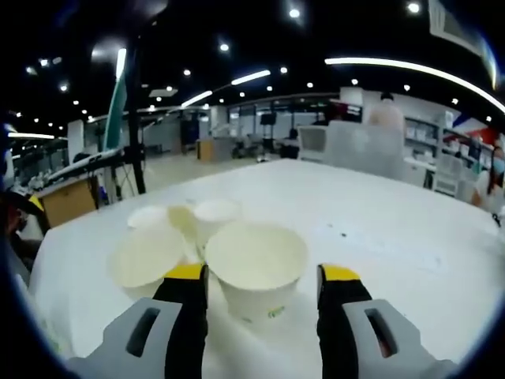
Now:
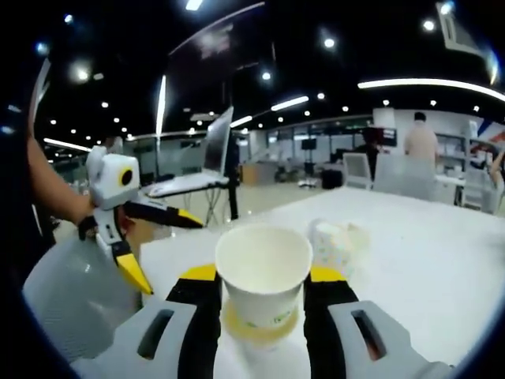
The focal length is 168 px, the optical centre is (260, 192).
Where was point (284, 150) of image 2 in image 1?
[244, 126]
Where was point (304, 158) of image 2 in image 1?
[263, 133]
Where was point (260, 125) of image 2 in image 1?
[221, 101]
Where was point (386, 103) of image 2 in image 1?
[354, 82]
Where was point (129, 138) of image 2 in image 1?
[90, 120]
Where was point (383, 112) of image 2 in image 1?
[351, 91]
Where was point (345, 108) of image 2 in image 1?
[309, 84]
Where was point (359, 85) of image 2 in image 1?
[326, 61]
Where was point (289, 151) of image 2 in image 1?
[249, 128]
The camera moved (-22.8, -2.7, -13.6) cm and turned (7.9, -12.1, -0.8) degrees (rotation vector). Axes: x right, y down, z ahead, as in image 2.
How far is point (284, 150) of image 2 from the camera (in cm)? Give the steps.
In image 1: (244, 126)
Lens distortion: small
Without the rotation = (244, 126) rotated by (-7.9, 12.1, 0.8) degrees = (280, 151)
Disparity in x = 280 - 284 = -4 px, too small to triangulate
Depth ≈ 555.5 cm
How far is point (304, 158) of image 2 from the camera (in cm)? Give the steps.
In image 1: (263, 133)
Lens distortion: small
Without the rotation = (263, 133) rotated by (-7.9, 12.1, 0.8) degrees = (299, 157)
Disparity in x = 299 - 304 = -5 px, too small to triangulate
Depth ≈ 535.7 cm
